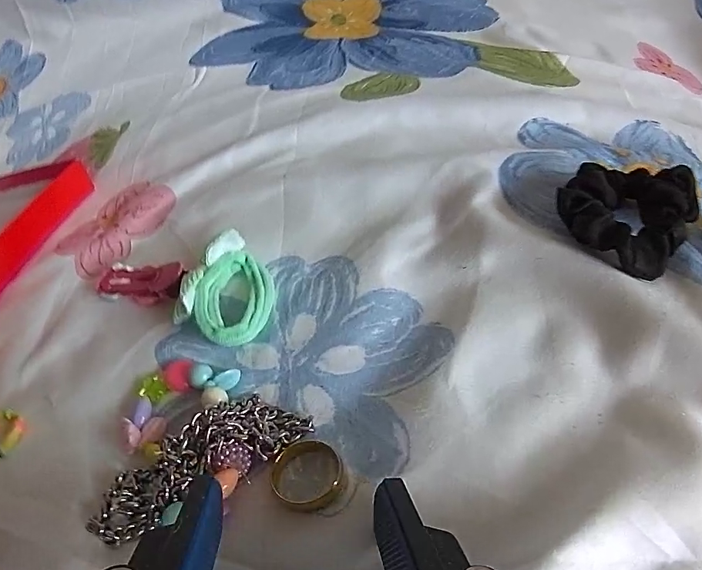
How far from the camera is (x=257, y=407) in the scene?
155 millimetres

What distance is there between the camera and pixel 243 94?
13.24 inches

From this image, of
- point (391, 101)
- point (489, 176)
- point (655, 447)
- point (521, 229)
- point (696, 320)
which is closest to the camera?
point (655, 447)

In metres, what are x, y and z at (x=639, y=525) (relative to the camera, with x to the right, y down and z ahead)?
(0.082, 0.061, 0.100)

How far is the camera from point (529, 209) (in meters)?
0.20

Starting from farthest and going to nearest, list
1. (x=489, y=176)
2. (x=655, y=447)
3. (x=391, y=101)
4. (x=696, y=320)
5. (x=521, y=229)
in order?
1. (x=391, y=101)
2. (x=489, y=176)
3. (x=521, y=229)
4. (x=696, y=320)
5. (x=655, y=447)

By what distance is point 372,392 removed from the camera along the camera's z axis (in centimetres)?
15.6

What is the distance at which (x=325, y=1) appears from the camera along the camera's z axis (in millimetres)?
422

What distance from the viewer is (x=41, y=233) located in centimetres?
26.1

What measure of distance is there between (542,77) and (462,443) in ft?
0.99

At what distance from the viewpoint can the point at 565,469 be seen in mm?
124

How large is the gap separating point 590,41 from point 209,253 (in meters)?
0.40

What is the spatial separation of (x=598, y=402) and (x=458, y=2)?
1.341 feet

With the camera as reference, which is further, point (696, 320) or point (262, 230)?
point (262, 230)

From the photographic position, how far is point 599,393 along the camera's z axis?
5.58 inches

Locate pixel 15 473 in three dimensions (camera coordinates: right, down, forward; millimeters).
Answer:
(-130, 69, 139)

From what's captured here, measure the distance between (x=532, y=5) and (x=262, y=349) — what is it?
43.7 cm

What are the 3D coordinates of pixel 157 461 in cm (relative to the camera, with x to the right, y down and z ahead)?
(-6.4, 5.8, 13.9)

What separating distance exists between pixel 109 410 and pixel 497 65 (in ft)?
1.15

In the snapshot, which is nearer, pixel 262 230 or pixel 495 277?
pixel 495 277

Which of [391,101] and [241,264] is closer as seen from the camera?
[241,264]

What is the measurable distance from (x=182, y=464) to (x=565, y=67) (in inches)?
15.21

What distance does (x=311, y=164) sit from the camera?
0.25 metres
